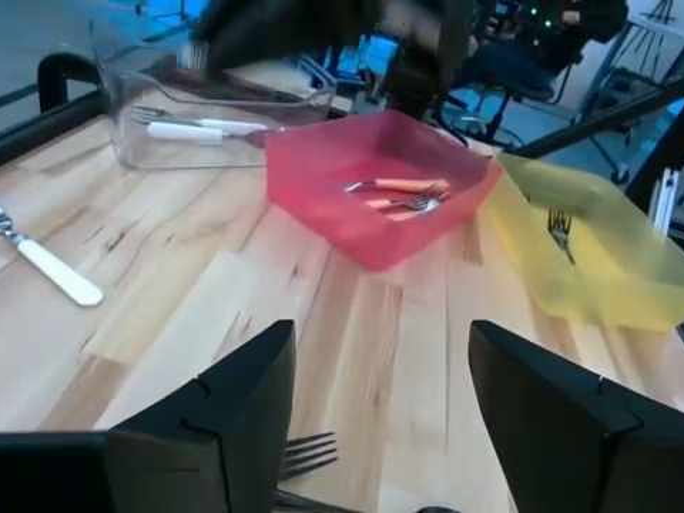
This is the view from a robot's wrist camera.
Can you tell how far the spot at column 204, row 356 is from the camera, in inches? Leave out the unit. 12.6
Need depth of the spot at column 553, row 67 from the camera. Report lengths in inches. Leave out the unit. 83.7
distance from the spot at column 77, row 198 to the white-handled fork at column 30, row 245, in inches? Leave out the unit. 3.2
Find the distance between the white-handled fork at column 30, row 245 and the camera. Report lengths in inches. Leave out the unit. 13.7
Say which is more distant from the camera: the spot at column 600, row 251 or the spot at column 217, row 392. spot at column 600, row 251
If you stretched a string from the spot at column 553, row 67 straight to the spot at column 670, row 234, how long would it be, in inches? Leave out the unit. 68.6
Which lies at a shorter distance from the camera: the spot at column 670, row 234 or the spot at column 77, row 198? spot at column 77, row 198
